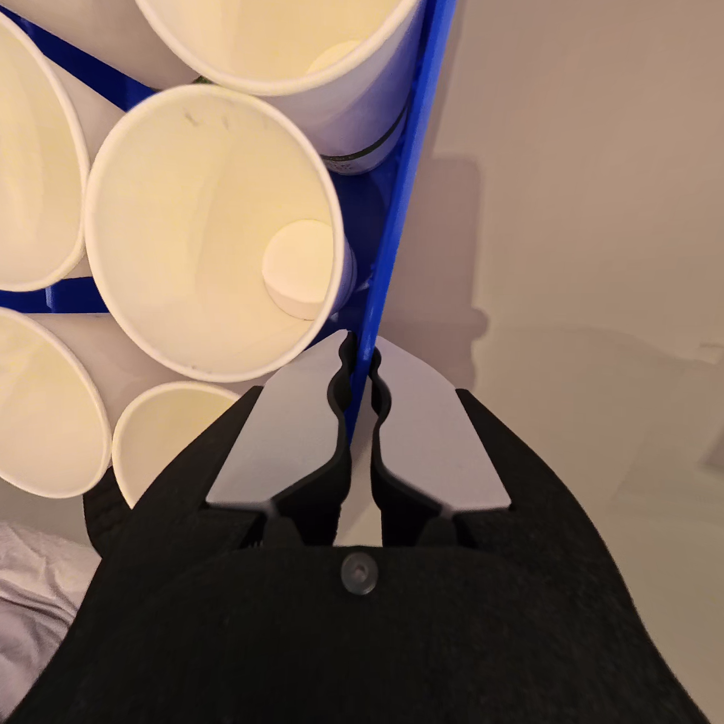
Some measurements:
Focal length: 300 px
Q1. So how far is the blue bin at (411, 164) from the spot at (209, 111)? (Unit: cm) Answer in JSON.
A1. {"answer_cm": 6.4}

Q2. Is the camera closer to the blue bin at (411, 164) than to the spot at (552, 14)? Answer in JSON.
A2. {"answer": true}

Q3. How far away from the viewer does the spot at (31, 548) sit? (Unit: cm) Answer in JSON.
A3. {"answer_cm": 40.5}

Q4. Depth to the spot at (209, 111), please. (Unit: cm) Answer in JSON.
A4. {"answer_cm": 9.3}

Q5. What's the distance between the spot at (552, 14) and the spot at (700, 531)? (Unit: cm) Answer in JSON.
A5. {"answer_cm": 35.7}

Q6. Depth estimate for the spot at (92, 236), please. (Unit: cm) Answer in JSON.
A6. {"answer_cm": 10.2}

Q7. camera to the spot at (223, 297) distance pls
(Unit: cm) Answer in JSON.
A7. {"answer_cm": 14.3}

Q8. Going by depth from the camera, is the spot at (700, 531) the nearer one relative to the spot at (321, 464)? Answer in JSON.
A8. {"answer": false}

